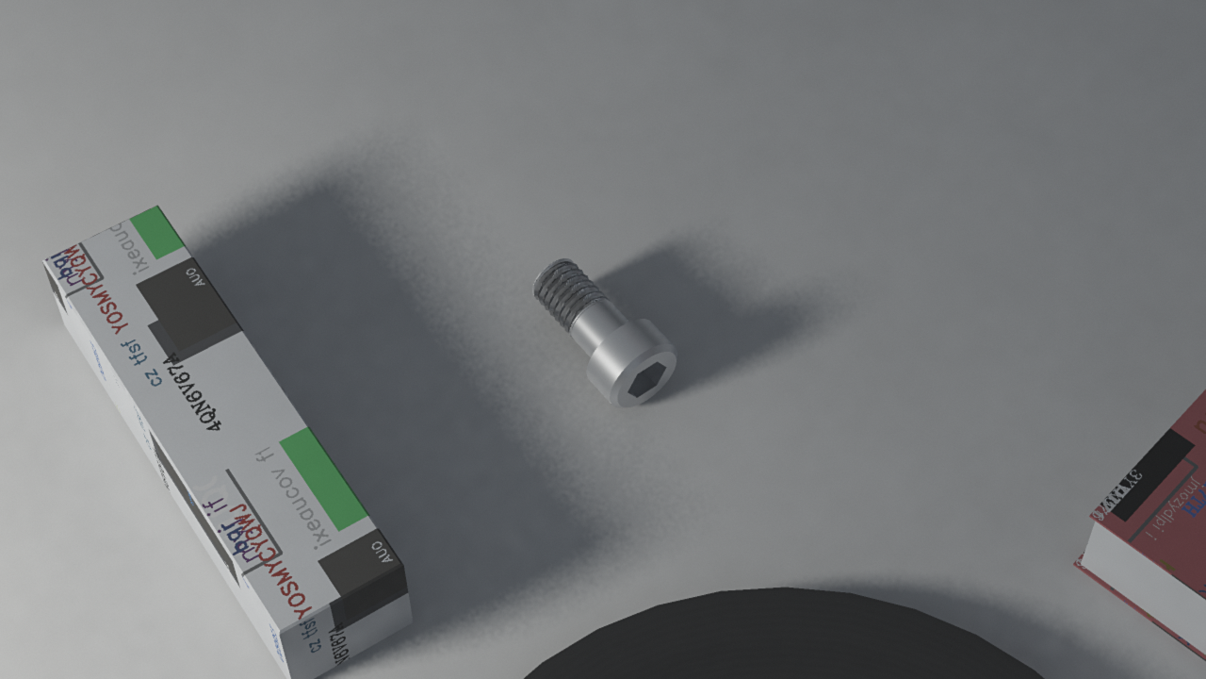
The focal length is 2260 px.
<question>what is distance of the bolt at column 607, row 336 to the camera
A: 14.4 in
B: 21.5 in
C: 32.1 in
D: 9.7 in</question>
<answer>C</answer>
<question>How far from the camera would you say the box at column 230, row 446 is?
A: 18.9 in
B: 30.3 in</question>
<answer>B</answer>
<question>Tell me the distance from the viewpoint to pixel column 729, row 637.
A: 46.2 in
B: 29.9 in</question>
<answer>B</answer>
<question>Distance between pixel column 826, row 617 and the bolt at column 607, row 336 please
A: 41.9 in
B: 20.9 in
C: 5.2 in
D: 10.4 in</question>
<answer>C</answer>
